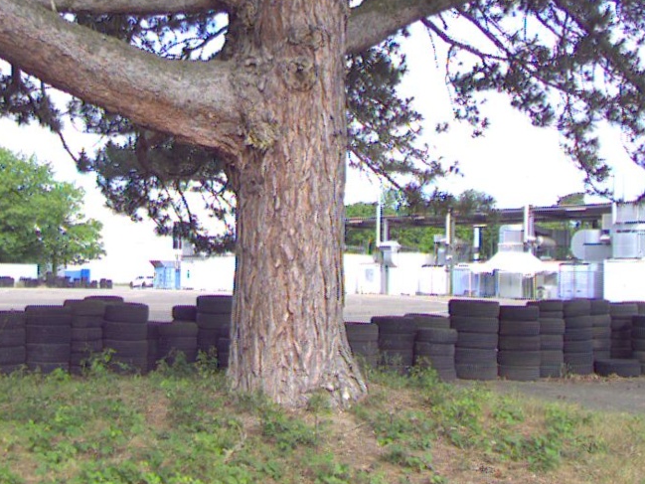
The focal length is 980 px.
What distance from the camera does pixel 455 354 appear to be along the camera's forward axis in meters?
15.4

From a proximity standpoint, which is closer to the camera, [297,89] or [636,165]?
[297,89]

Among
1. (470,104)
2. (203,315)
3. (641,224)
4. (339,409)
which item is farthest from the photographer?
(641,224)

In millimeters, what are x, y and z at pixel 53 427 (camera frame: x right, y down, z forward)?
(-1945, 1304, 6874)

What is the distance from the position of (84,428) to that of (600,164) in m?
6.76

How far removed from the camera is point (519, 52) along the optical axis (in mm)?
13999

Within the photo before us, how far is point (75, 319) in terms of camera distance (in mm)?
13048

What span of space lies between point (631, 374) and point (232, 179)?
965 centimetres

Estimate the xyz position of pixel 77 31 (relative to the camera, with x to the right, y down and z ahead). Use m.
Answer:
(-1.82, -1.51, 7.11)

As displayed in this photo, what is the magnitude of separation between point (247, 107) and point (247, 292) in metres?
1.39

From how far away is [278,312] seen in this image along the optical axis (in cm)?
772

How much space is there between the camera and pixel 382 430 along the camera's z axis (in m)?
6.57

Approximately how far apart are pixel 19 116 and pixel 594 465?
960 cm

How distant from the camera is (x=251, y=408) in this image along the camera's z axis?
24.3ft

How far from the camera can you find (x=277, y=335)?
7729mm

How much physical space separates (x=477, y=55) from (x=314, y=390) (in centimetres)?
879

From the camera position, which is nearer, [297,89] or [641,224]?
[297,89]

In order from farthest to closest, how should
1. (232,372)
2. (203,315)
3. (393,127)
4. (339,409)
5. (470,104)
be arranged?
(470,104), (203,315), (393,127), (232,372), (339,409)

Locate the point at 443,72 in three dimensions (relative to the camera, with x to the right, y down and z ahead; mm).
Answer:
(1738, -2435, 15364)

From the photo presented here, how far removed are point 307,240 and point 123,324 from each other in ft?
20.9

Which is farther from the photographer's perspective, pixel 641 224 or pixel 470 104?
pixel 641 224

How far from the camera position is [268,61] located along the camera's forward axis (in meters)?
7.62

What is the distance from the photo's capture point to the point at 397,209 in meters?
11.5
